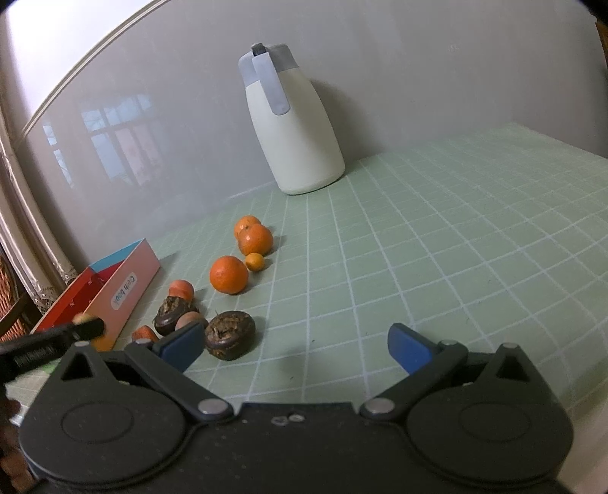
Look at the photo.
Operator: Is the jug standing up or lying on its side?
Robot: Standing upright
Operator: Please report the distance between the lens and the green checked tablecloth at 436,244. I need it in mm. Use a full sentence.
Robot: The distance between the lens and the green checked tablecloth at 436,244 is 228 millimetres.
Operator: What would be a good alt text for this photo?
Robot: A gripper reaches over a table with orange fruits, dark round items, a box and a jug.
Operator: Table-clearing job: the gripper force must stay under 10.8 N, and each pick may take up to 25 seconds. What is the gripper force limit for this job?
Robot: 10.8 N
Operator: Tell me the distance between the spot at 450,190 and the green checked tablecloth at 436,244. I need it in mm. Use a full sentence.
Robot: The Euclidean distance from the spot at 450,190 to the green checked tablecloth at 436,244 measures 115 millimetres.
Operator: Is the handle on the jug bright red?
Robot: No, it's grey-blue.
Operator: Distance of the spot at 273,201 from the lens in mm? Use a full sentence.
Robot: The z-distance from the camera to the spot at 273,201 is 501 millimetres.
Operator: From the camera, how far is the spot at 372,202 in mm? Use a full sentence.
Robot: Looking through the camera, the spot at 372,202 is about 350 millimetres away.
